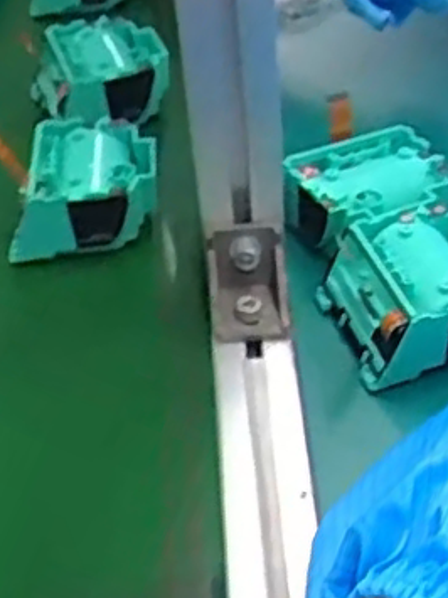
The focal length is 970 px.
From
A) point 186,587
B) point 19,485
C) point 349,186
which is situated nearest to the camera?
point 186,587

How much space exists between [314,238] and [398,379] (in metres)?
0.104

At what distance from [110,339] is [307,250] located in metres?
0.112

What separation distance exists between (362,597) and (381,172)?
0.256 metres

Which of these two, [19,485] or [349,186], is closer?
[19,485]

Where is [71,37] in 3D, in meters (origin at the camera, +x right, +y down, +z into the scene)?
(-0.093, -0.160, 0.641)

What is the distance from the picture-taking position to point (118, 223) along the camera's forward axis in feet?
1.706

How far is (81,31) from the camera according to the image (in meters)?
0.646

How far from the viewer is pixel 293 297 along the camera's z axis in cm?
49.0

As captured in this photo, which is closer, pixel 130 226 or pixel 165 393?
pixel 165 393

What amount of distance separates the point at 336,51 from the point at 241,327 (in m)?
0.311

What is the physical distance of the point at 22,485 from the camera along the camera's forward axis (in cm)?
43.8

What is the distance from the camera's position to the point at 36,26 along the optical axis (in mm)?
758

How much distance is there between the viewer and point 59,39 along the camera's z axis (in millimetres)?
641

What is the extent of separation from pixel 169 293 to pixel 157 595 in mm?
179

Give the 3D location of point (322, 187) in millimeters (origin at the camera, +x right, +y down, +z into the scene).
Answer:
(49, -54, 485)

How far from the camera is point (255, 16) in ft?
1.403

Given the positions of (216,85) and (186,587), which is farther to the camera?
(216,85)

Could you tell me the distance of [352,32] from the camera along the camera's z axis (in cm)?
69.9

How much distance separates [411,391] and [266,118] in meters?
0.140

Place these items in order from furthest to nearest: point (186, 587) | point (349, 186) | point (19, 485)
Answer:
point (349, 186) → point (19, 485) → point (186, 587)

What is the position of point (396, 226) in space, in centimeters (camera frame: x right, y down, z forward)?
(8.2, -3.4, 46.4)

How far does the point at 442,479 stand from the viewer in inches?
12.54
